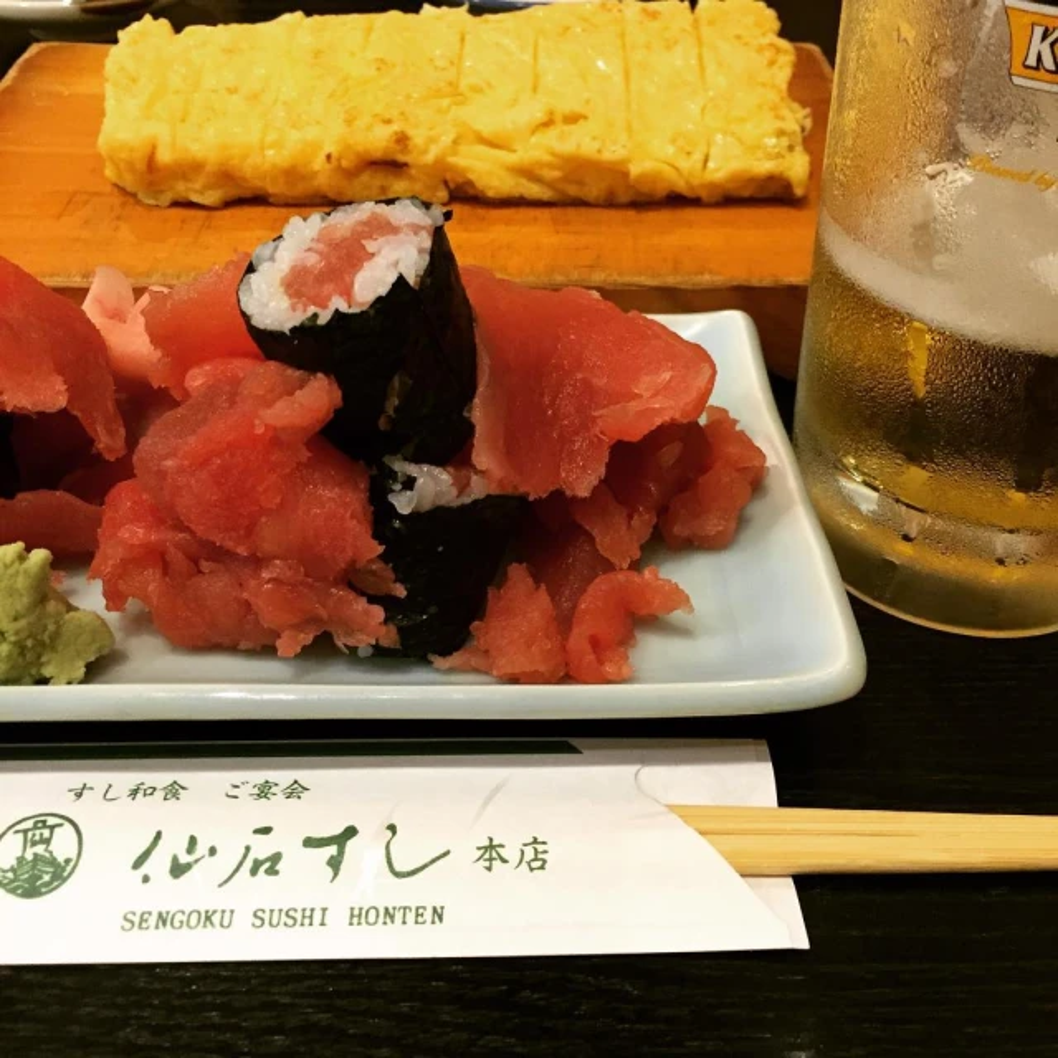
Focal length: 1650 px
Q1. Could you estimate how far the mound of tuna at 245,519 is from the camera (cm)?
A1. 31.6 cm

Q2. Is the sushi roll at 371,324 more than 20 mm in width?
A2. yep

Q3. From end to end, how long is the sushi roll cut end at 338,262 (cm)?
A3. 4.2 cm

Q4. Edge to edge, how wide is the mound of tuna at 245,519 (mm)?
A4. 56 mm

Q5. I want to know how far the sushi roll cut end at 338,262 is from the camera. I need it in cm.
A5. 30.7 cm

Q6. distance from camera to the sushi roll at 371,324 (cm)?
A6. 30.0 cm

